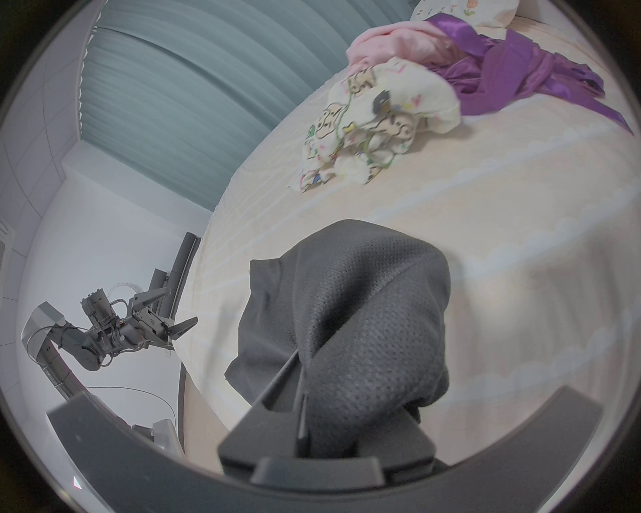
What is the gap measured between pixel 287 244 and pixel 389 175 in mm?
168

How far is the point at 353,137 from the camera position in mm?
170

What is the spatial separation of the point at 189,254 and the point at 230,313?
2.401 m

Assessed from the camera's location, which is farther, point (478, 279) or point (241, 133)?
point (241, 133)

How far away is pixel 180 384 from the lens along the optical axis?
5.403ft

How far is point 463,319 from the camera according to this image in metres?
0.087

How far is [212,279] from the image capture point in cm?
50.1

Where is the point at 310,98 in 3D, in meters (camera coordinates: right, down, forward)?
(-0.049, -0.853, 0.727)

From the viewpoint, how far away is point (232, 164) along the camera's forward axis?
1641 mm

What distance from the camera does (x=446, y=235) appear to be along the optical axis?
114mm

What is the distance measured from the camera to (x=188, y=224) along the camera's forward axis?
6.794 feet

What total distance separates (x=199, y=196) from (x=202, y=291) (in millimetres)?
2201

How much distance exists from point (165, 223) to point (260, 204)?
2463 millimetres

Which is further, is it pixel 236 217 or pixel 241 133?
pixel 241 133

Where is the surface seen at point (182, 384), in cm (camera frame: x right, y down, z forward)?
(-192.3, 177.9, 167.5)

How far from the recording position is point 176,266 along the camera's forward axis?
1897 millimetres

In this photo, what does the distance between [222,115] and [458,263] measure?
1.892m

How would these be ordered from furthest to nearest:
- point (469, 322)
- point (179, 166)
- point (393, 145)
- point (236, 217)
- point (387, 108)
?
point (179, 166), point (236, 217), point (393, 145), point (387, 108), point (469, 322)

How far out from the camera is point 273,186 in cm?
41.6

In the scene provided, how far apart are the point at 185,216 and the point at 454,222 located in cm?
285.2

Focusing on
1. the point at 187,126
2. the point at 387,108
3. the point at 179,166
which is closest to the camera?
the point at 387,108

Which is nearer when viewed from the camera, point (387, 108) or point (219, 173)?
point (387, 108)

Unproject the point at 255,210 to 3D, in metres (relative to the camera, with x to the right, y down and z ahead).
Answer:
(-0.170, -0.124, 0.436)
